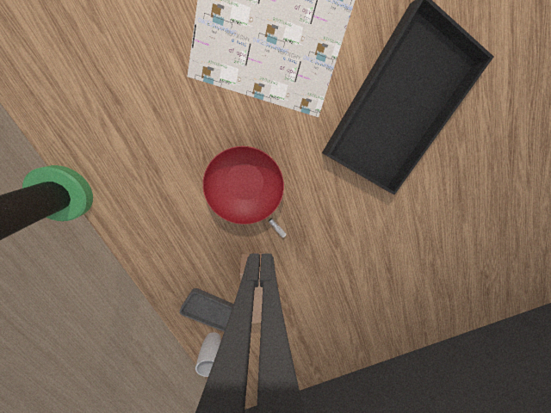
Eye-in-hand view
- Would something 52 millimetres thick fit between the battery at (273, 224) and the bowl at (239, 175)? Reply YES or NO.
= NO
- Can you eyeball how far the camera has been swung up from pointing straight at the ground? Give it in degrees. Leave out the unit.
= 21
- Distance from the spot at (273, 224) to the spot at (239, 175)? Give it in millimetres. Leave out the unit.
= 108
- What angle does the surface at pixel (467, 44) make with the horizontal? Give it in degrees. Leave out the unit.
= 89
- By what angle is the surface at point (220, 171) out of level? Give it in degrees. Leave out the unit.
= 33
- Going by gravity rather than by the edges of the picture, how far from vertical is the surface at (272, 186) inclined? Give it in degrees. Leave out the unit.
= 53
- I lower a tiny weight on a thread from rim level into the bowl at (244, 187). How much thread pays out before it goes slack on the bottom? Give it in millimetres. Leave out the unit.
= 35
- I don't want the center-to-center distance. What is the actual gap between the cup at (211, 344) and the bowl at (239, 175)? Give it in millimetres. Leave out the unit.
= 281
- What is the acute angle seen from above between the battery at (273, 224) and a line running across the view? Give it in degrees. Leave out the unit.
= 52
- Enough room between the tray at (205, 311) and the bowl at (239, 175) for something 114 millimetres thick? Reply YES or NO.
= YES
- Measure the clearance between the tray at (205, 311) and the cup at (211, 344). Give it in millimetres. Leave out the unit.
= 19
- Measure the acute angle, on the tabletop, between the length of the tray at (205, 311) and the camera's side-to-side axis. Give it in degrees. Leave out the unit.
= 34
